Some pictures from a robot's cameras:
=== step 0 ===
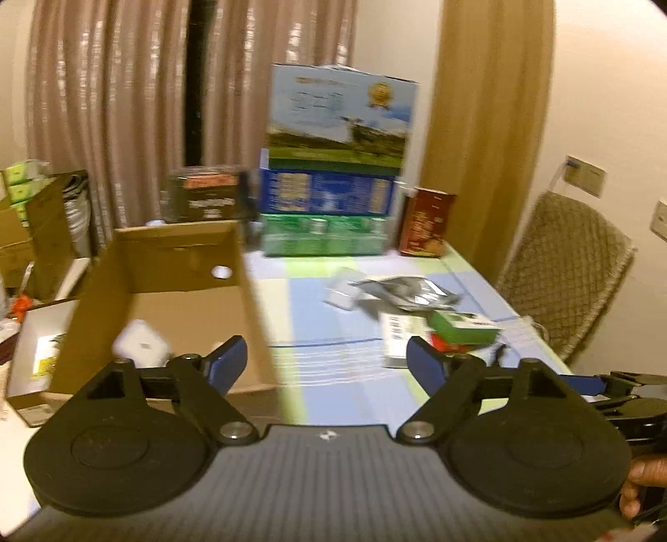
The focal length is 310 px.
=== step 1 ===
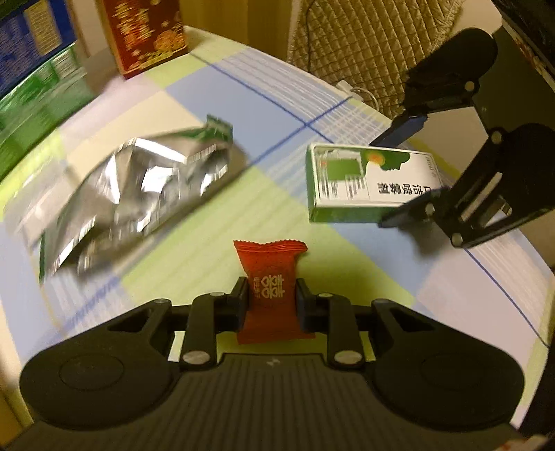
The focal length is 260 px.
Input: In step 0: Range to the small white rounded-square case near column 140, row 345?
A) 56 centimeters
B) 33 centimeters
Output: B
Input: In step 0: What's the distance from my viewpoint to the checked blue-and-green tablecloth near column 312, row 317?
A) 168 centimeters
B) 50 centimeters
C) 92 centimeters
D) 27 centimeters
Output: B
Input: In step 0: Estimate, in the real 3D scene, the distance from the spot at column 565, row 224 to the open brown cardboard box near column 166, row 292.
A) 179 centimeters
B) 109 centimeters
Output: B
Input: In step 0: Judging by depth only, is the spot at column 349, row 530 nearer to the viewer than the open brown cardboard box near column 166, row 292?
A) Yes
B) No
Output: A
